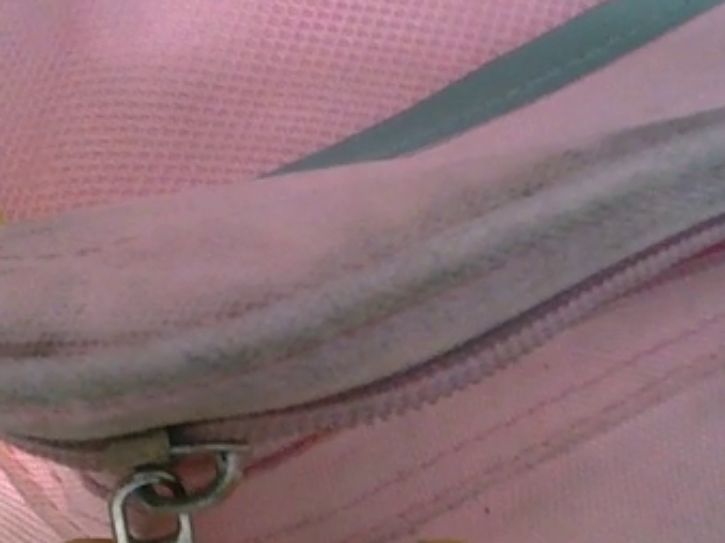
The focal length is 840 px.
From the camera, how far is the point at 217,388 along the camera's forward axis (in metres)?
0.074

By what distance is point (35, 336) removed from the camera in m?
0.073

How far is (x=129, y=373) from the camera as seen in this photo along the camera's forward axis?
7.1 centimetres

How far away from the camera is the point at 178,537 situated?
0.085 meters

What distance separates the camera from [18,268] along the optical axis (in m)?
0.078

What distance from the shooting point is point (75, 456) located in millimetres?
78

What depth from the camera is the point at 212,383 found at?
2.89 inches
